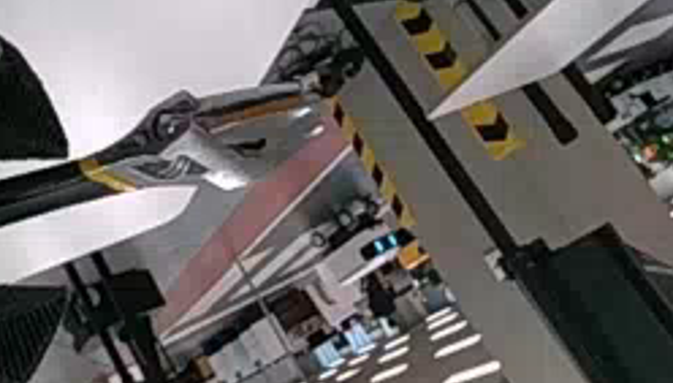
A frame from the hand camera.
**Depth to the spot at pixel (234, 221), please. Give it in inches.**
about 188.0in

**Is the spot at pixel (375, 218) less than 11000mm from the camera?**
yes

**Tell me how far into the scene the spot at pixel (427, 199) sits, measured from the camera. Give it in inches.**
about 111.6in

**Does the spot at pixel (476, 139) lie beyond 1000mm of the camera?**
yes

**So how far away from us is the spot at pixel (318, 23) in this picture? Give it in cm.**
about 235.3cm

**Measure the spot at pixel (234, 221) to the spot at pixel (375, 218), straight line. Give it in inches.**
about 100.7in

